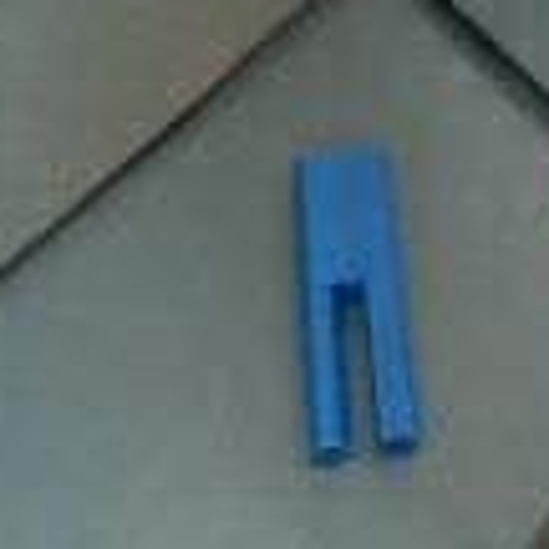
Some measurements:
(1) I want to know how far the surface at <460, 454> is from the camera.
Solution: 29.7 cm.
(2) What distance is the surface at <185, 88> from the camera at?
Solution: 36.3 cm.
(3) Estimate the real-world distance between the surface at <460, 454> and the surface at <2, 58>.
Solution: 21.5 cm.
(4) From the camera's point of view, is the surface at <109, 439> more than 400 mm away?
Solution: No.
